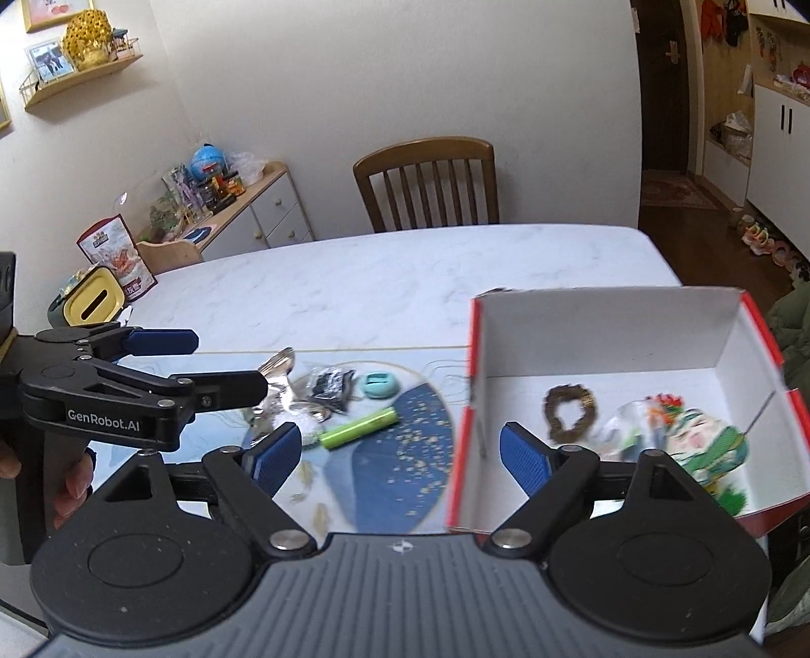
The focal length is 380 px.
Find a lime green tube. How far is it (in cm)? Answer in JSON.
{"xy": [335, 437], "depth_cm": 36.5}
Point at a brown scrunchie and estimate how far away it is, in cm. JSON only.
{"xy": [561, 394], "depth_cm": 34.2}
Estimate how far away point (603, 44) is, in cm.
77.5
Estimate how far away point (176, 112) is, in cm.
106.4
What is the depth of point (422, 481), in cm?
32.5
